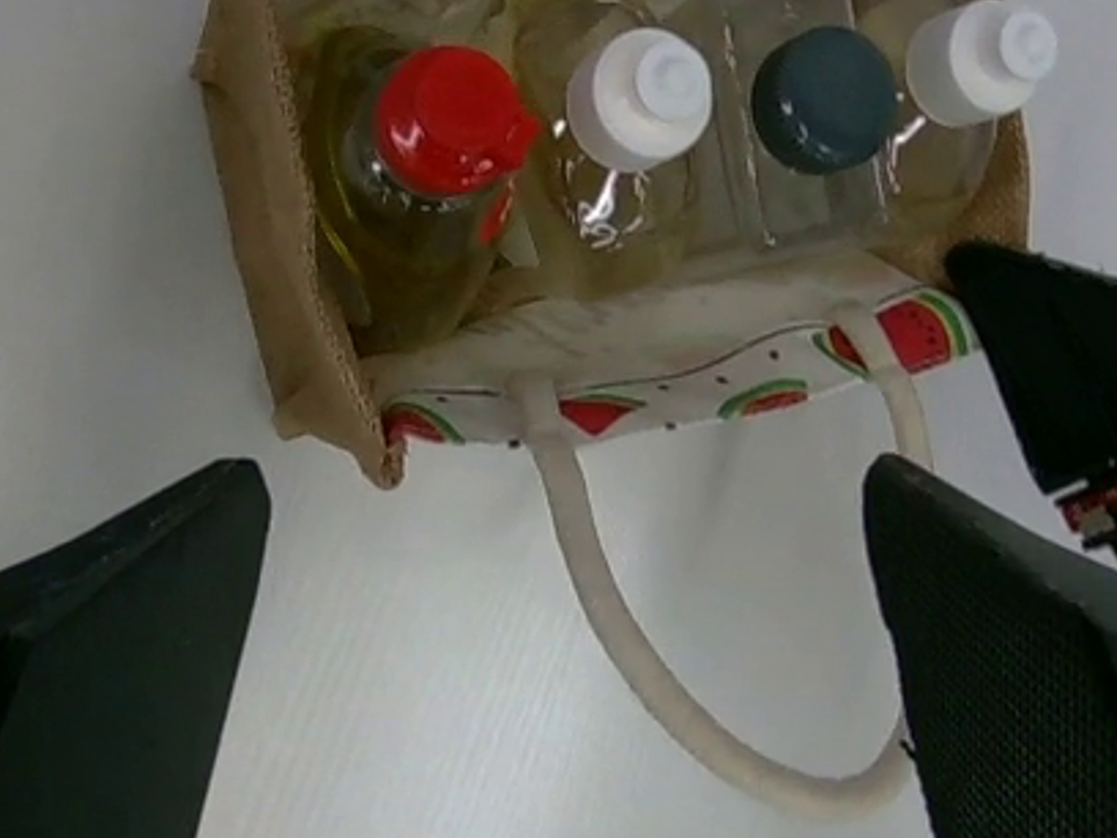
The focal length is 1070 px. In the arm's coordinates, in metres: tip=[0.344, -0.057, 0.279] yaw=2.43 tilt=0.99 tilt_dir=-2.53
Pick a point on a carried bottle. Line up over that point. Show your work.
Carried bottle: pixel (414, 132)
Spot straight below the gripper: (387, 458)
Error right in the picture ≈ -0.006 m (as if seen from straight overhead; perspective puts the point's pixel right of the landing spot)
Error up in the picture ≈ 0.066 m
Picture right, in the arm's axes = (cos(yaw), sin(yaw)) = (cos(2.43), sin(2.43)) = (-0.757, 0.653)
Picture up, in the arm's axes = (-sin(yaw), cos(yaw)) = (-0.653, -0.757)
Move = error right · picture right + error up · picture up = -0.006 · (-0.757, 0.653) + 0.066 · (-0.653, -0.757) = (-0.039, -0.054) m
Target = tip + move = (0.344, -0.057) + (-0.039, -0.054) = (0.305, -0.111) m
Length of the move = √((-0.039)² + (-0.054)²) = 0.067 m
Lined up to begin with (within 0.02 m)? 0.067 ≥ 0.02, so no
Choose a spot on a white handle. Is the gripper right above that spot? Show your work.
White handle: pixel (803, 795)
Spot straight below the gripper: (387, 458)
Error right in the picture ≈ 0.087 m
Error up in the picture ≈ -0.076 m
Picture right, in the arm's axes = (cos(yaw), sin(yaw)) = (cos(2.43), sin(2.43)) = (-0.757, 0.653)
Picture up, in the arm's axes = (-sin(yaw), cos(yaw)) = (-0.653, -0.757)
Move = error right · picture right + error up · picture up = 0.087 · (-0.757, 0.653) + (-0.076) · (-0.653, -0.757) = (-0.016, 0.114) m
Target = tip + move = (0.344, -0.057) + (-0.016, 0.114) = (0.328, 0.057) m
Length of the move = √((-0.016)² + 0.114²) = 0.115 m
Lined up (within 0.02 m)? 0.115 ≥ 0.02, so no
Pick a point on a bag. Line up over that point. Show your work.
Bag: pixel (548, 379)
Spot straight below the gripper: (387, 458)
Error right in the picture ≈ 0.045 m
Error up in the picture ≈ 0.021 m
Picture right, in the arm's axes = (cos(yaw), sin(yaw)) = (cos(2.43), sin(2.43)) = (-0.757, 0.653)
Picture up, in the arm's axes = (-sin(yaw), cos(yaw)) = (-0.653, -0.757)
Move = error right · picture right + error up · picture up = 0.045 · (-0.757, 0.653) + 0.021 · (-0.653, -0.757) = (-0.048, 0.013) m
Target = tip + move = (0.344, -0.057) + (-0.048, 0.013) = (0.296, -0.044) m
Length of the move = √((-0.048)² + 0.013²) = 0.050 m
Lined up to begin with (within 0.02 m)? 0.050 ≥ 0.02, so no
